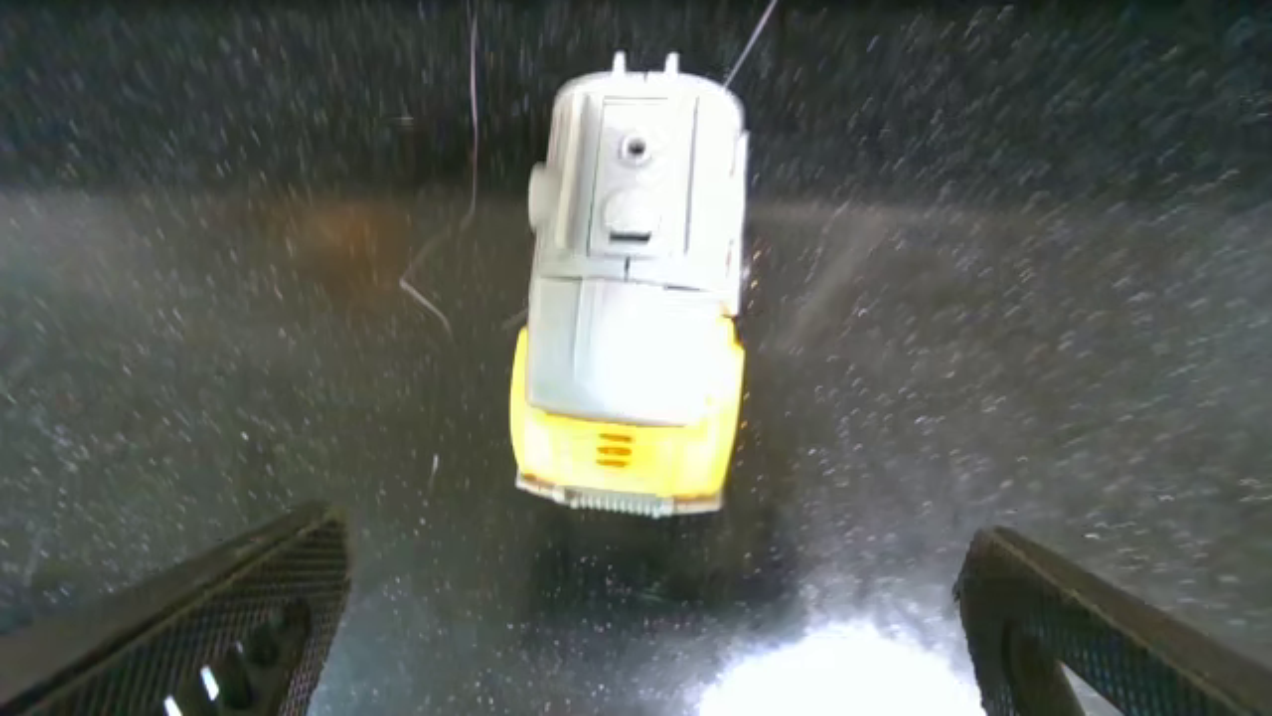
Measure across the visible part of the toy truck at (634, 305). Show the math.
Actual size ~ 10.5 cm
Edges: (615, 510), (656, 73)
Size in pixels = sqrt((656 - 615)**2 + (510 - 73)**2) = 439 px
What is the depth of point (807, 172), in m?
0.217
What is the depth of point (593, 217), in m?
0.141
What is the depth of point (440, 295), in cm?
21.3
